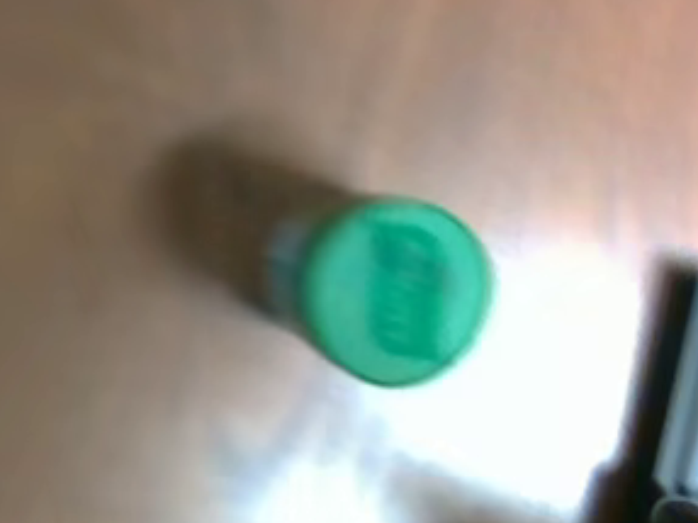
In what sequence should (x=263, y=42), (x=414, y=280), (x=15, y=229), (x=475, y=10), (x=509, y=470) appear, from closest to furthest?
1. (x=414, y=280)
2. (x=15, y=229)
3. (x=263, y=42)
4. (x=475, y=10)
5. (x=509, y=470)

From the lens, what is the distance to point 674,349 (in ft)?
1.329

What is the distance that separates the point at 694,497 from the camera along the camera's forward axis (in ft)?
1.310

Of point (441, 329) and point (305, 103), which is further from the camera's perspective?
point (305, 103)

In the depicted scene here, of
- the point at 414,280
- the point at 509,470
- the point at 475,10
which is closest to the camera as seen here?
the point at 414,280

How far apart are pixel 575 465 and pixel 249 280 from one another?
0.182 meters

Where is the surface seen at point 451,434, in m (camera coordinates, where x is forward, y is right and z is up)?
(0.379, 0.046, -0.080)

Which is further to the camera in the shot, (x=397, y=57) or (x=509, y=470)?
(x=509, y=470)

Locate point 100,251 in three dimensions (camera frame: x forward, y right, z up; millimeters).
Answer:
(324, -105, 4)

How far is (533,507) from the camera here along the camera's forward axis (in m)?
0.394

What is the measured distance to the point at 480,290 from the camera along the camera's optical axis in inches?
11.07

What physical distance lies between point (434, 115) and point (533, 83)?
0.048 m

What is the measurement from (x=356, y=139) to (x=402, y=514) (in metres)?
0.174

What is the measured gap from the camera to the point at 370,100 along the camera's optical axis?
0.352m

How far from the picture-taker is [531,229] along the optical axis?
37.9cm

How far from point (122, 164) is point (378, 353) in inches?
5.38

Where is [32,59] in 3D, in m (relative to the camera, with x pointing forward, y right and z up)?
(0.309, -0.129, 0.083)

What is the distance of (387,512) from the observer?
0.374 metres

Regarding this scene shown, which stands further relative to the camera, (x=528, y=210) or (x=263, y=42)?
(x=528, y=210)

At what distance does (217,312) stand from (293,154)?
0.076 metres

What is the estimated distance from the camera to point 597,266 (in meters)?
0.390

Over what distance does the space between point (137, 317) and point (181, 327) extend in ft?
0.064

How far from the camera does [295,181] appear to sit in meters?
0.346
